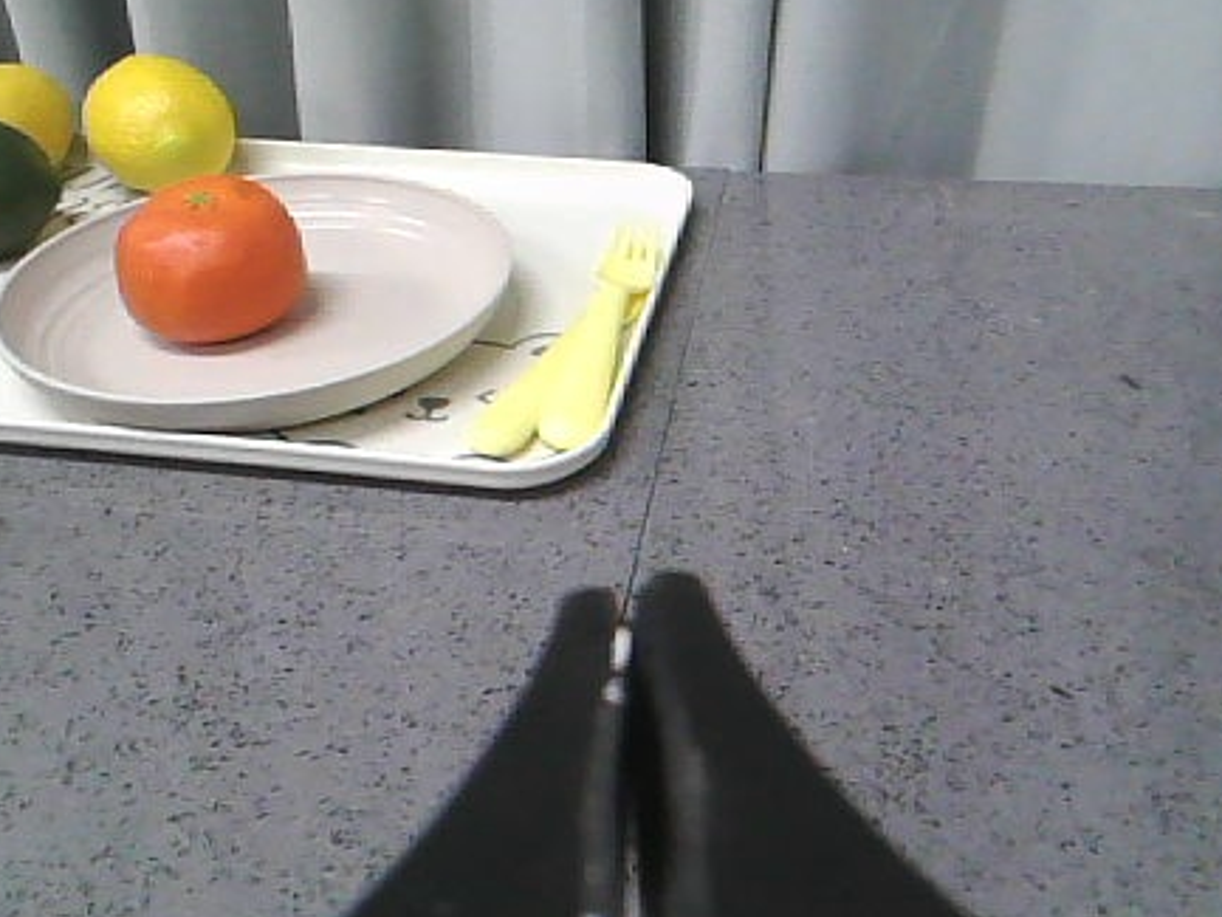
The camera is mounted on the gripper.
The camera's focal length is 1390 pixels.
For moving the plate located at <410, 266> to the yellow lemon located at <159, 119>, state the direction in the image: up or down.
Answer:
up
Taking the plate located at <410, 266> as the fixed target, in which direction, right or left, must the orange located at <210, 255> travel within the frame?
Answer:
right
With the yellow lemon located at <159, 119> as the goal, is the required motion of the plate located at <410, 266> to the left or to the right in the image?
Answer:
left
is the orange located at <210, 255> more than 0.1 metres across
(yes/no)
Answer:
no
